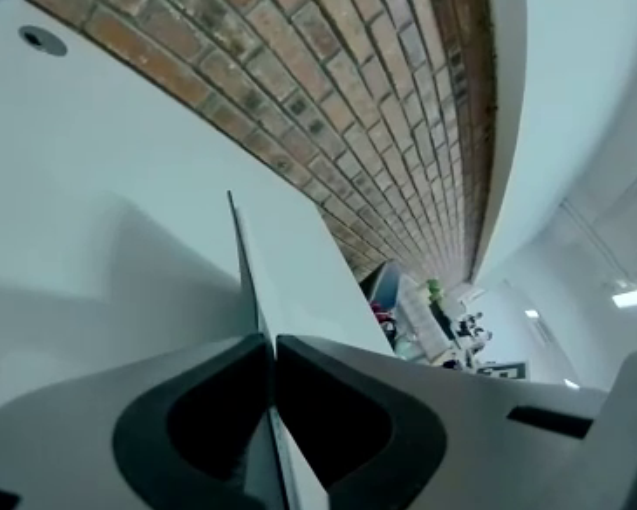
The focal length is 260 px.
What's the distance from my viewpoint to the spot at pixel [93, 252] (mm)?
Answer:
Its depth is about 134 mm.
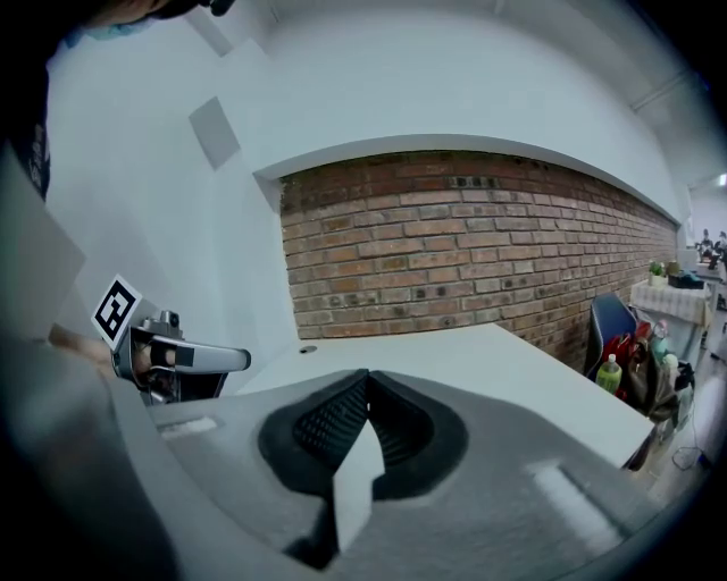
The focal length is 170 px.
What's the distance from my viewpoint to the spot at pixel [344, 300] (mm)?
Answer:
Its depth is about 658 mm.
